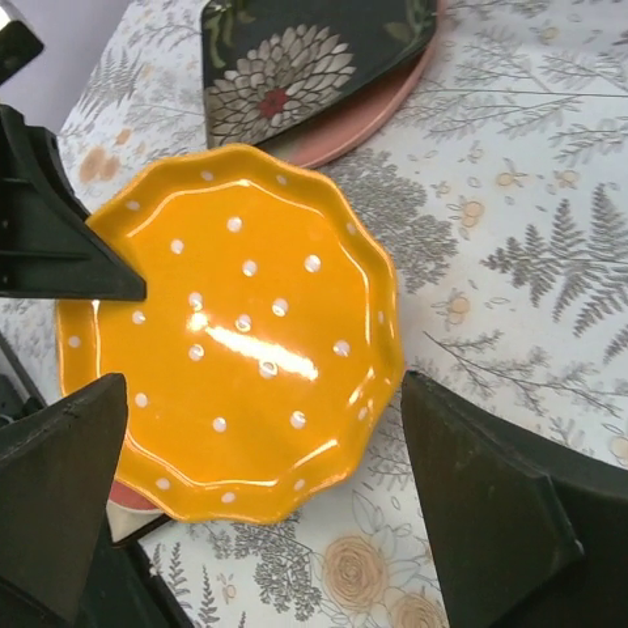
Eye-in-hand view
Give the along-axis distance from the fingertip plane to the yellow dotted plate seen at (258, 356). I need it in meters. 0.079
